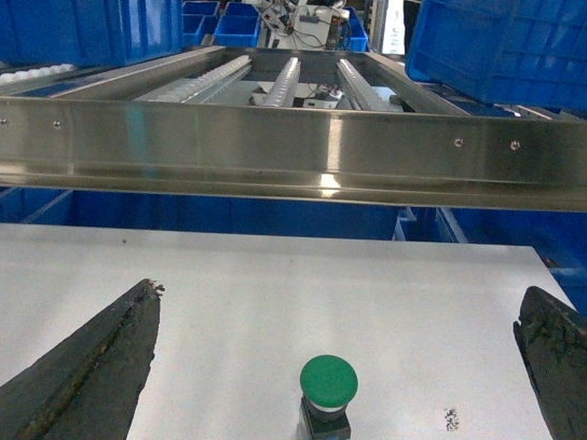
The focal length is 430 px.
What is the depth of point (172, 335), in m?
0.40
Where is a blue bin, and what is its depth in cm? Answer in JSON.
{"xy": [107, 22], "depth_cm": 87.6}
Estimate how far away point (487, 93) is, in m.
0.50
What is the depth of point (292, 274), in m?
0.48
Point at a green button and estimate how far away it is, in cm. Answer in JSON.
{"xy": [327, 377], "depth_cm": 28.5}
